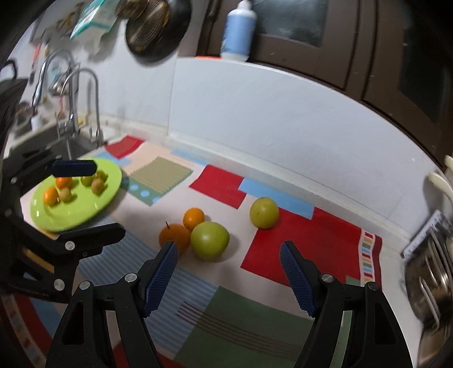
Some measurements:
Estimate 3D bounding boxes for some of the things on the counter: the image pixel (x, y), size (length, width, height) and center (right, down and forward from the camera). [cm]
- green apple: [209, 240]; [4.3, 3.6, 4.5]; [-2.3, 7.6, 20.5] cm

